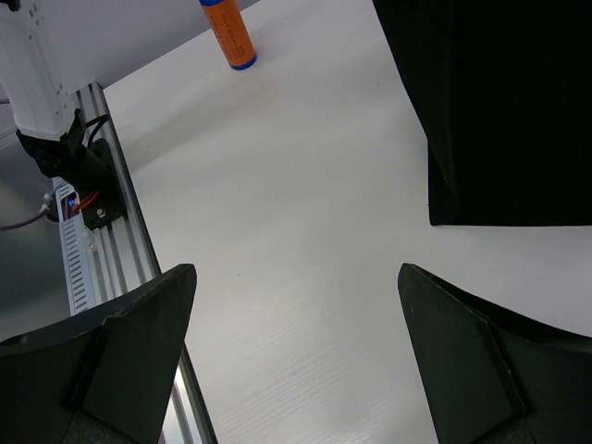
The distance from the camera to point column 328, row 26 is 68.1 cm.
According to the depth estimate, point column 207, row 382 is 41.5 cm from the camera.
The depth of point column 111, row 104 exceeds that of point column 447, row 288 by 62.2 cm.
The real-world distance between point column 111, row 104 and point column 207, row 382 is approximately 60.2 cm.
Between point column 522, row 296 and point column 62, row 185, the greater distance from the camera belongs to point column 62, row 185.
